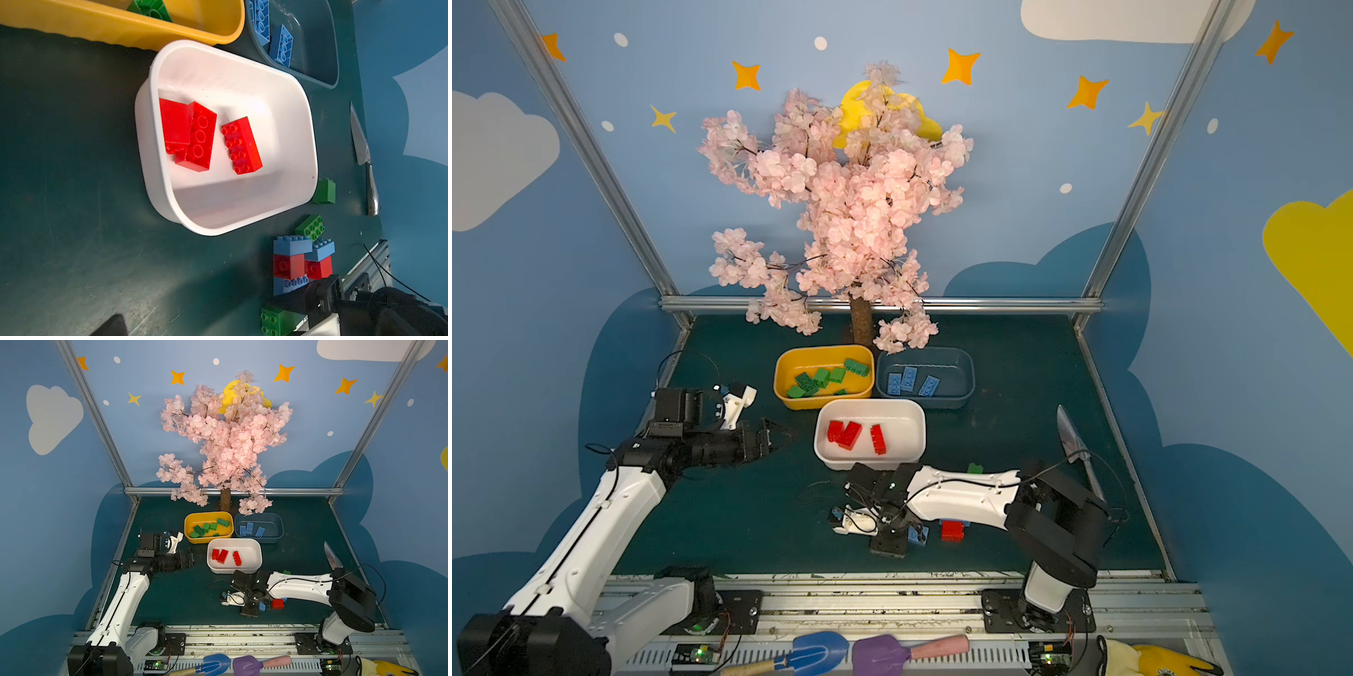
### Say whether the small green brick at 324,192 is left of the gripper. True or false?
False.

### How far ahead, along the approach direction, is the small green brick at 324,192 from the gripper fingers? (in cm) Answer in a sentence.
The along-axis distance from the fingertips to the small green brick at 324,192 works out to 33.9 centimetres.

